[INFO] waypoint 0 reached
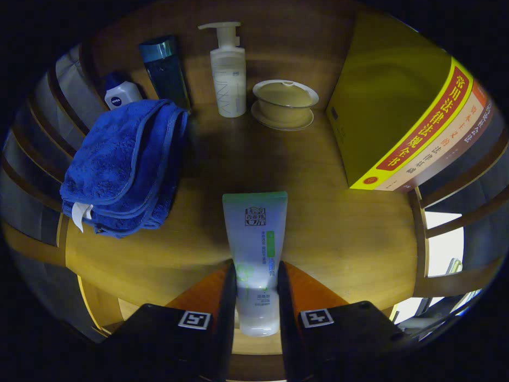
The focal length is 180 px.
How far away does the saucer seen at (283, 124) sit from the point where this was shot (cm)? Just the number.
22.7
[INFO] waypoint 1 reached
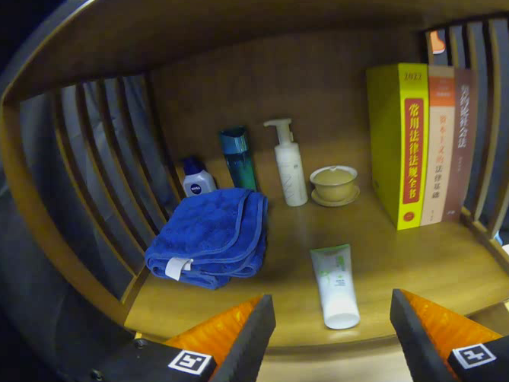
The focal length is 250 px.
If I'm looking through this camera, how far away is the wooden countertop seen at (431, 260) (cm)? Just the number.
24.1
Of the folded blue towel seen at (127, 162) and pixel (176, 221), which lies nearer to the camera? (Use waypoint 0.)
folded blue towel seen at (127, 162)
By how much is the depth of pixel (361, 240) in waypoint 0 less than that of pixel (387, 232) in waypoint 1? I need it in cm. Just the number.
16.8
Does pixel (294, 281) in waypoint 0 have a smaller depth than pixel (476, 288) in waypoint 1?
Yes
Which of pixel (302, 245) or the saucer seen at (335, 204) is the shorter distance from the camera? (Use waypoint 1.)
pixel (302, 245)
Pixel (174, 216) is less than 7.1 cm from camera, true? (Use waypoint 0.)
No
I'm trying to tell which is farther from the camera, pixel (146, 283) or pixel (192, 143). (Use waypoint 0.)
pixel (192, 143)
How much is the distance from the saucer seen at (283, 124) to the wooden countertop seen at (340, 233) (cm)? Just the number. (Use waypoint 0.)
17.3
